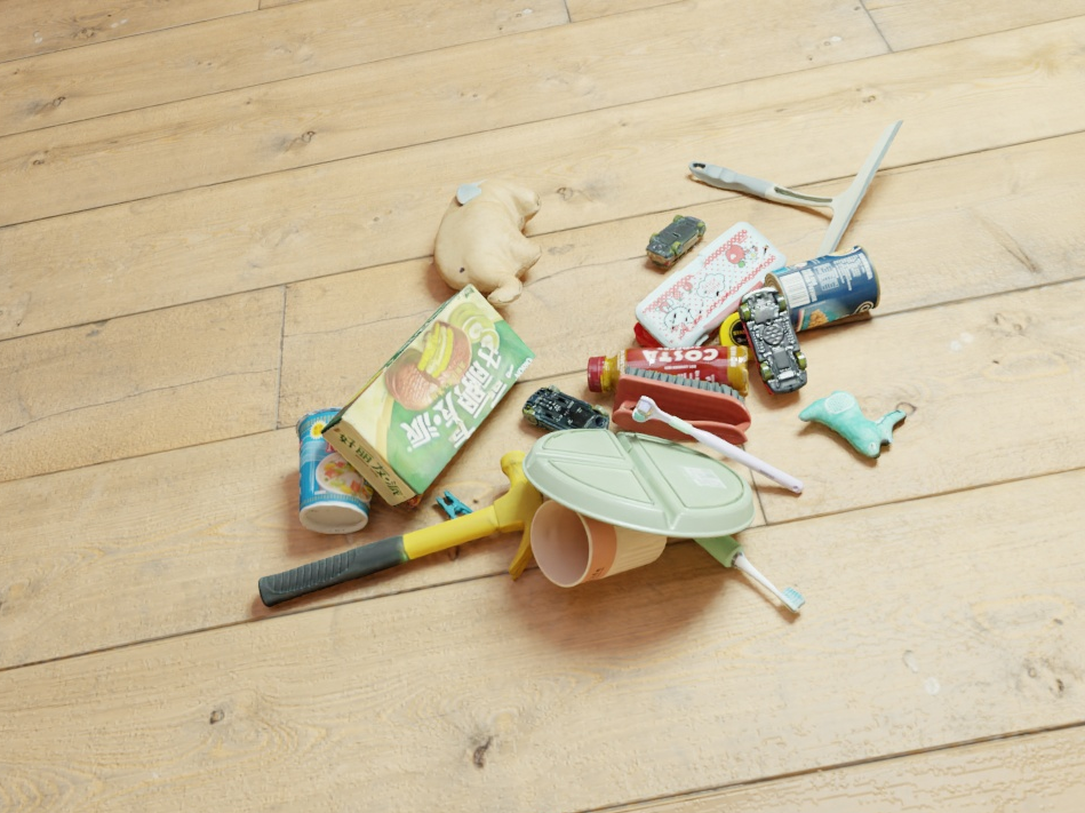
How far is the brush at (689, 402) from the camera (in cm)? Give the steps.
Opposite edges: (613, 396), (750, 423)
True span across the view ≈ 14.7 cm
Apparent span = √((750 - 613)² + (423 - 396)²) = 140 px
Focal length ≈ 1050 px
Distance = focal length × true span / apparent span = 1050 × 14.7 / 140 = 110.2 cm
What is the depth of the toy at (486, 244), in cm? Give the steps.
Opposite edges: (495, 180), (495, 307)
True span across the view ≈ 15.8 cm
Apparent span = 307 - 180 = 127 px
Distance = focal length × true span / apparent span = 1050 × 15.8 / 127 = 130.6 cm
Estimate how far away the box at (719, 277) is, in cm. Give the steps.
Opposite edges: (654, 340), (764, 236)
True span across the view ≈ 17.6 cm
Apparent span = √((764 - 654)² + (340 - 236)²) = 151 px
Distance = focal length × true span / apparent span = 1050 × 17.6 / 151 = 122.4 cm
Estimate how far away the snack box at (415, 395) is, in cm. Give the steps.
Opposite edges: (506, 321), (359, 474)
True span across the view ≈ 22.8 cm
Apparent span = √((506 - 359)² + (474 - 321)²) = 212 px
Distance = focal length × true span / apparent span = 1050 × 22.8 / 212 = 112.9 cm
